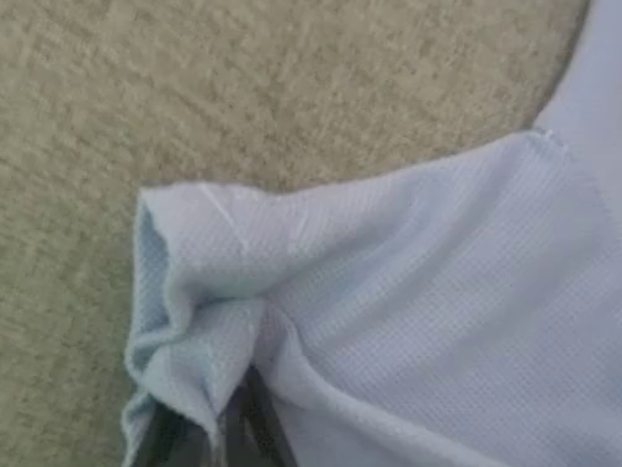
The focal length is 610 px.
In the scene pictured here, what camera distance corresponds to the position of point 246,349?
0.285 ft

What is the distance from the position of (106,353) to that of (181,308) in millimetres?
12

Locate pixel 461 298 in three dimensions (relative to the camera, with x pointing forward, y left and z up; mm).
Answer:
(110, -26, -12)

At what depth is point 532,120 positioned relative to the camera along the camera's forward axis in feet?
0.375

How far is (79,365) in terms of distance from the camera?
7.5 centimetres

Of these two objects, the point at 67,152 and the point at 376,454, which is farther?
the point at 376,454

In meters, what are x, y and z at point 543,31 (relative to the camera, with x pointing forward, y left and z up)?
(0.114, -0.040, 0.035)

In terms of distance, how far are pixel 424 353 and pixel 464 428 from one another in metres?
0.016

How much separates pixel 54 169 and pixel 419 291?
63 millimetres

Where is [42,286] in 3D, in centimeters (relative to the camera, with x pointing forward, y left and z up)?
(7.3, 3.4, -0.7)

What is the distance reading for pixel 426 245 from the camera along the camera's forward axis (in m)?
0.105

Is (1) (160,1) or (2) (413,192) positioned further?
(2) (413,192)

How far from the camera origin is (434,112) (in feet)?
0.333

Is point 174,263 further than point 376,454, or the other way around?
point 376,454

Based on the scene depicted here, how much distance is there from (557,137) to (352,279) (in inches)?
1.90

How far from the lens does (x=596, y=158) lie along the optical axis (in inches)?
4.93

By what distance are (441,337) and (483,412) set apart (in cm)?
1.6

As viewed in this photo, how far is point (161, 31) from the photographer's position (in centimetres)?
8.2

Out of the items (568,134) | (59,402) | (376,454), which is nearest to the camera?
(59,402)

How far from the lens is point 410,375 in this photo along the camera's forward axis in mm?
105

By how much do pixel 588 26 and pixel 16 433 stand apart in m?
0.121

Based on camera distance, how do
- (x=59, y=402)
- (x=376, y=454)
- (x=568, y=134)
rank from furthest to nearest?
1. (x=568, y=134)
2. (x=376, y=454)
3. (x=59, y=402)

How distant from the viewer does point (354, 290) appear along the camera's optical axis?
10.1 cm
